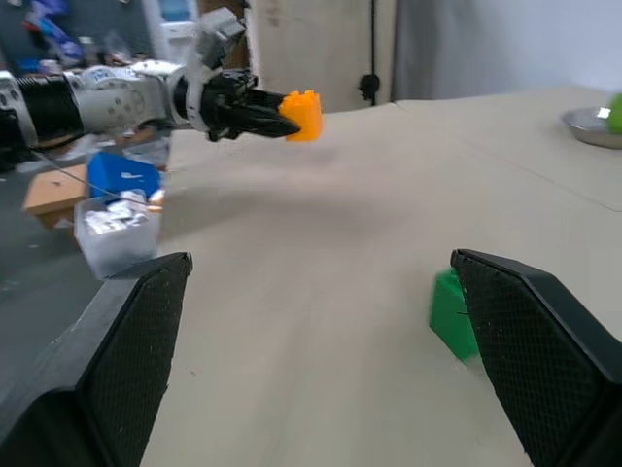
Operator: Report the depth value at the surface at (143,85). Use a full sentence.
Robot: The range from the camera to the surface at (143,85) is 379 millimeters.
Operator: Estimate the camera's range to the surface at (571,430). Use a full sentence.
Robot: The range from the camera to the surface at (571,430) is 60 millimeters.
Operator: Depth to the surface at (503,353), please. Use a full sentence.
Robot: In camera coordinates, the surface at (503,353) has a depth of 79 millimeters.
